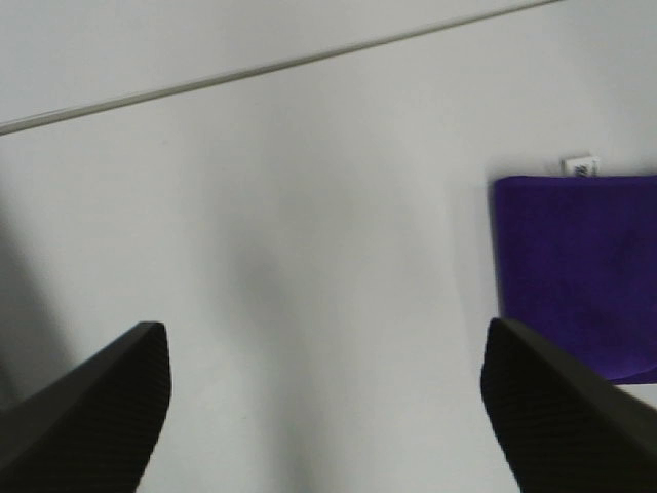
1. Compute the lateral displacement of the towel @ (575,267) from the center of the fingertips. (Unit: cm) Use a full sentence.
The left/right gap between the gripper fingers and the towel @ (575,267) measures 17.9 centimetres to the right.
2. if the hand moves 40 centimetres straight ahead, does it still fall short of the towel @ (575,267)
Write 1 for yes and 0 for no.
0
